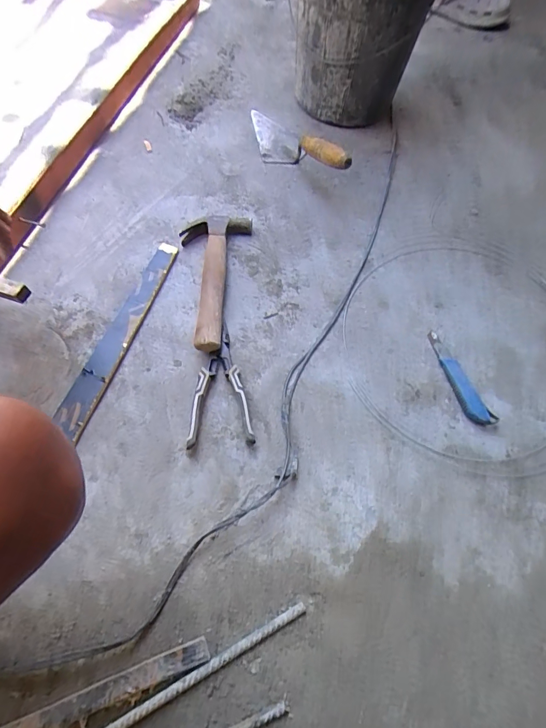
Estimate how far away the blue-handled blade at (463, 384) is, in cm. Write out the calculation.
Edges: (427, 335), (491, 425)
True size ≈ 17.4 cm
Size in the image = √((491 - 427)² + (425 - 335)²) = 110 px
Focal length ≈ 390 px
Distance from the camera = focal length × true size / size in the image = 390 × 17.4 / 110 = 61.7 cm
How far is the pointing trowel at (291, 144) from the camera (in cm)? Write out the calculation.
Edges: (252, 123), (351, 165)
True size ≈ 21.9 cm
Size in the image = √((351 - 252)² + (165 - 123)²) = 108 px
Distance from the camera = focal length × true size / size in the image = 390 × 21.9 / 108 = 79.1 cm
